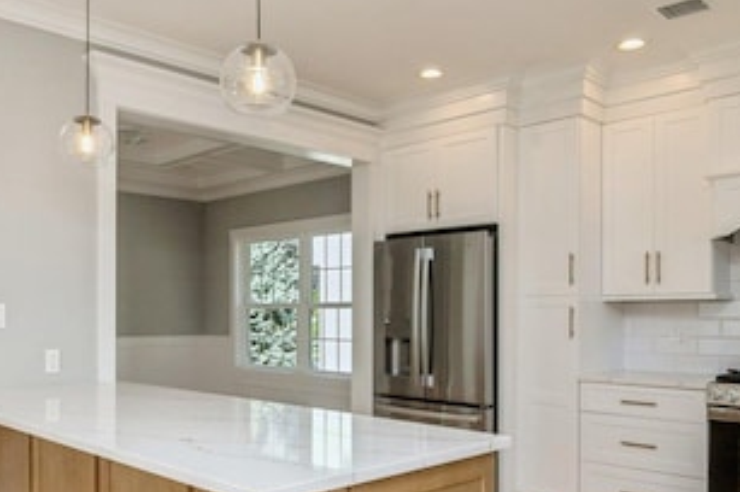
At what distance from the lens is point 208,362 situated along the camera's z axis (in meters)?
7.55

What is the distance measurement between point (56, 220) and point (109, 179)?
36 cm

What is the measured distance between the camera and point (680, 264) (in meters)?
4.34

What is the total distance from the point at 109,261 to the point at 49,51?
3.38 ft

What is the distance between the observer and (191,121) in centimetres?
399

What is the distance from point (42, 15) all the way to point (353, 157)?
2.24 meters

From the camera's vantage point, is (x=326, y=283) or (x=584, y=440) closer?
(x=584, y=440)

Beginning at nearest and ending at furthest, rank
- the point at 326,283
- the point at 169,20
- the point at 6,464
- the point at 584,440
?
the point at 6,464
the point at 169,20
the point at 584,440
the point at 326,283

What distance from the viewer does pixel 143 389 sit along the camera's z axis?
124 inches

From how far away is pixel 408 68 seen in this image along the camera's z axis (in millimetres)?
4441

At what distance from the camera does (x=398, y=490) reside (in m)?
1.82

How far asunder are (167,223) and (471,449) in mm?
6101

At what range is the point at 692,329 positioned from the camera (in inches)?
179

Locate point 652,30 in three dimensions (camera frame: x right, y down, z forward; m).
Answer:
(1.38, -1.06, 3.96)

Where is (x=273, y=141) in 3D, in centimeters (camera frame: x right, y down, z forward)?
(-61, -63, 454)

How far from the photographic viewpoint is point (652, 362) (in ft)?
15.4

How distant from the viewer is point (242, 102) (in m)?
2.26

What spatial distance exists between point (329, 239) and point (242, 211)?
3.90 ft

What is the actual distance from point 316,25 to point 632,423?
272cm

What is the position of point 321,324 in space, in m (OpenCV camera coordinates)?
(-0.46, 0.72, 6.68)

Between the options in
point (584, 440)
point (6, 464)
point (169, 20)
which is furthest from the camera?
point (584, 440)

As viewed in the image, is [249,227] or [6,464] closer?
[6,464]

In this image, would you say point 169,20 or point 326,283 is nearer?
point 169,20
